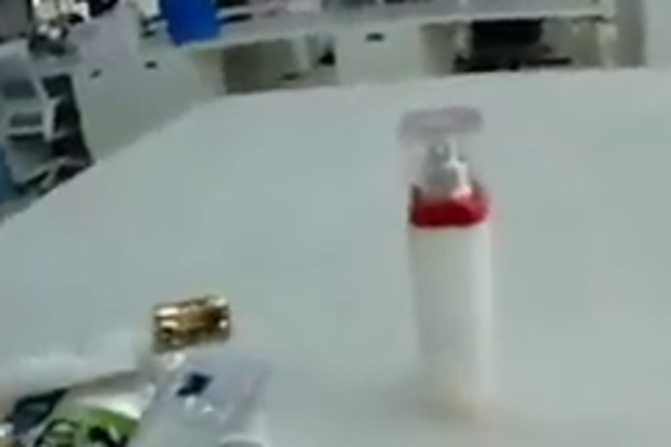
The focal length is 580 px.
The small white bottle at <447, 204> is how far from the camera?
Answer: About 10.6 inches
In this image, is the small white bottle at <447, 204> narrower than 0.7 inches? (Y/N)
Answer: N
